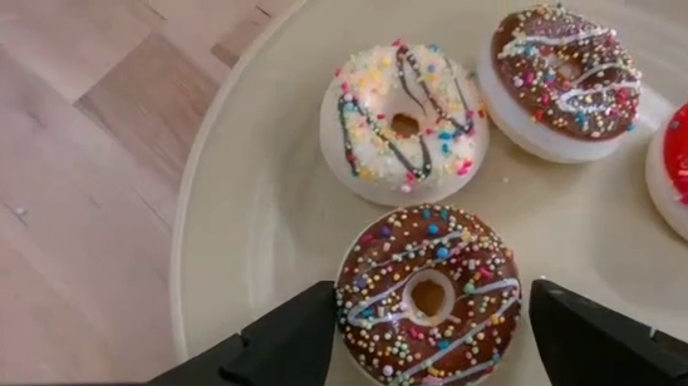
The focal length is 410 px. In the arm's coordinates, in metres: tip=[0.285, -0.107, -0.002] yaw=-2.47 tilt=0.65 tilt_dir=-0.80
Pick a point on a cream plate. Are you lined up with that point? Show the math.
Cream plate: pixel (230, 238)
Where the gripper would land, going straight down: (440, 296)
Offset right in the picture: about -0.058 m
Offset up in the picture: about 0.015 m
Picture right, in the arm's axes = (cos(yaw), sin(yaw)) = (cos(-2.47), sin(-2.47)) = (-0.783, -0.622)
Picture up, in the arm's axes = (-sin(yaw), cos(yaw)) = (0.622, -0.783)
Move = offset right * picture right + offset up * picture up = -0.058 * (-0.783, -0.622) + 0.015 * (0.622, -0.783) = (0.055, 0.024) m
Target = tip + move = (0.285, -0.107) + (0.055, 0.024) = (0.340, -0.083) m
Length of the move = sqrt(0.055^2 + 0.024^2) = 0.060 m
Lined up (within 0.02 m)? 0.060 >= 0.02, so no
